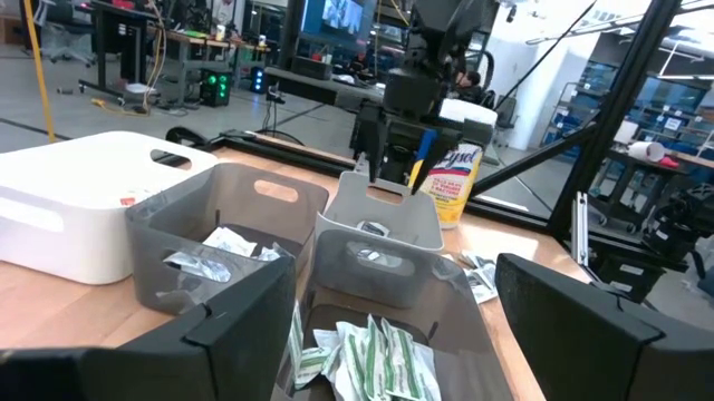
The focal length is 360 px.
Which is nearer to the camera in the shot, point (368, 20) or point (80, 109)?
point (368, 20)

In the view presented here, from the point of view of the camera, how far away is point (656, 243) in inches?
30.88

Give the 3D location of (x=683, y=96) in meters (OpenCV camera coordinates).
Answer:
(3.638, -1.210, 4.021)

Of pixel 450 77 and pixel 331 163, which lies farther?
pixel 331 163

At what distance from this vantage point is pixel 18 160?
13.56 inches

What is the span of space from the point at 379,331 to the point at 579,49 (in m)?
4.910

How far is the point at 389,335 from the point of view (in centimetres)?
33.7

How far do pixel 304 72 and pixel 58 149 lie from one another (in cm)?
105.5

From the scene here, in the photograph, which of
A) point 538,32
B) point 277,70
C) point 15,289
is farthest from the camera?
point 538,32

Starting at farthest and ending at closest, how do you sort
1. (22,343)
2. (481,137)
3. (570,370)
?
(481,137), (22,343), (570,370)

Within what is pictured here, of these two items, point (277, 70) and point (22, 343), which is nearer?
point (22, 343)

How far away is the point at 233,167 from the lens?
47.2cm

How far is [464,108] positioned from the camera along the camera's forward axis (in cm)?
52.3

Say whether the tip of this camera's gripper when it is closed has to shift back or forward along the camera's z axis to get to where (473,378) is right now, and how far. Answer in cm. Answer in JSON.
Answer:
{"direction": "forward", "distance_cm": 20.0}

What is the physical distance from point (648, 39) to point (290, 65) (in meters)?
1.063

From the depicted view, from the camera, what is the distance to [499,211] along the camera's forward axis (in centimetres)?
78.2

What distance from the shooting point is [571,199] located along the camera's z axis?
29.25 inches

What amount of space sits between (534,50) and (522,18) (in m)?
0.401

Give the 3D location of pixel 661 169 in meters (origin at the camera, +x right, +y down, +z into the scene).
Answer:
(2.577, -0.290, 3.057)

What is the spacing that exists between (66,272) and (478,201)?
2.345 feet

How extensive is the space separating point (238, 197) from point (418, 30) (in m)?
0.305

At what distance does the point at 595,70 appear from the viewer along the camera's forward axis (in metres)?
4.197

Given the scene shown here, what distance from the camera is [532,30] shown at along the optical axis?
422.9cm

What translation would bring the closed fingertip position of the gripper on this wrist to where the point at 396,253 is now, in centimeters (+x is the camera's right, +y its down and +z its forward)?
(2.6, 3.0, 25.0)

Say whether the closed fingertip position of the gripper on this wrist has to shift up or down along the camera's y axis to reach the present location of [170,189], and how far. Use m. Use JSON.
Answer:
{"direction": "up", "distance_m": 0.033}

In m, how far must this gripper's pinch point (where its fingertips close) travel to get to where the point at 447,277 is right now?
0.268

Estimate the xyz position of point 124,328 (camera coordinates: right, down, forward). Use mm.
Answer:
(-189, 100, 287)
